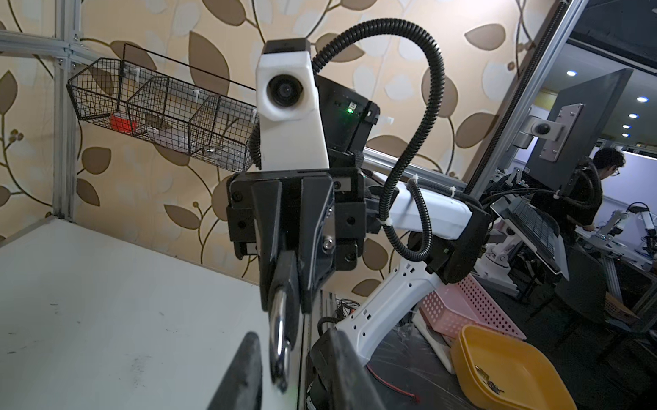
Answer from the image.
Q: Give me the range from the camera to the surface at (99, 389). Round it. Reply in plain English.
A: Along the camera's viewing axis, the surface at (99, 389) is 43 centimetres out.
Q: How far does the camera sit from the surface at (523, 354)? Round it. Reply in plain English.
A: From where the picture was taken, the surface at (523, 354) is about 82 centimetres away.
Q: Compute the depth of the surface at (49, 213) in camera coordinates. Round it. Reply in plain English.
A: From the viewpoint of this photo, the surface at (49, 213) is 70 centimetres away.
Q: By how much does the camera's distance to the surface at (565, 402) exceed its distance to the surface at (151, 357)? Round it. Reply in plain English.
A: The extra depth of the surface at (565, 402) over the surface at (151, 357) is 22 centimetres.
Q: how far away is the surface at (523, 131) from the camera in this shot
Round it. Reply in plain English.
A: The camera is separated from the surface at (523, 131) by 69 centimetres.
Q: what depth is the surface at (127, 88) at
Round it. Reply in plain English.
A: The photo places the surface at (127, 88) at a depth of 61 centimetres.
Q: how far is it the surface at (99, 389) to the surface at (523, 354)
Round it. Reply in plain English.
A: A string stretched from the surface at (99, 389) to the surface at (523, 354) would measure 96 centimetres.
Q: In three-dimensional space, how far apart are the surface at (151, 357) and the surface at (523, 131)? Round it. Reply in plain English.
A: In the real scene, the surface at (151, 357) and the surface at (523, 131) are separated by 90 centimetres, point to point.
